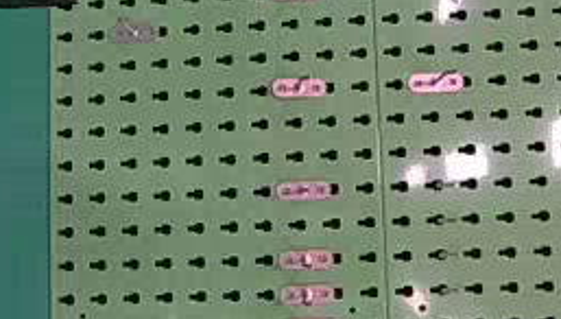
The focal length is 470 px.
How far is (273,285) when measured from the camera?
0.682m

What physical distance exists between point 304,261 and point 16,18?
20.68 inches

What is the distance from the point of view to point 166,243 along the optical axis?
701mm

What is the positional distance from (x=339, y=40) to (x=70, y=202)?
48.2 centimetres

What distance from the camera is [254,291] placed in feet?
2.246

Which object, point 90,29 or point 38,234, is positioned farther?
point 90,29

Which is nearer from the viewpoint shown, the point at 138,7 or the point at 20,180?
the point at 20,180

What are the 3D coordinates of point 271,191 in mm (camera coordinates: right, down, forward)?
(-12, 47, 694)

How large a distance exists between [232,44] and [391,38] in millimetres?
238

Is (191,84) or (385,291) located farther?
(191,84)

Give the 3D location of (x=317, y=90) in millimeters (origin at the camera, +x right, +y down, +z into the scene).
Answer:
(56, -102, 701)

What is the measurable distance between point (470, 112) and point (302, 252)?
12.70 inches

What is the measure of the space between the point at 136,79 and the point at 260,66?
0.191 m

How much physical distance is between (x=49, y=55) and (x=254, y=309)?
495mm

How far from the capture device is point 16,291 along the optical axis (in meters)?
0.634

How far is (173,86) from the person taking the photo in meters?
0.720

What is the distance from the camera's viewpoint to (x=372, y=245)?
67.5cm

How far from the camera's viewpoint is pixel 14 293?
0.630m

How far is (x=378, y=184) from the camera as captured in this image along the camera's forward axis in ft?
2.235

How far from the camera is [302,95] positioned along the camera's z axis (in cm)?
69.7

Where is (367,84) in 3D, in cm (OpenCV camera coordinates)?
(13.2, -11.3, 70.7)
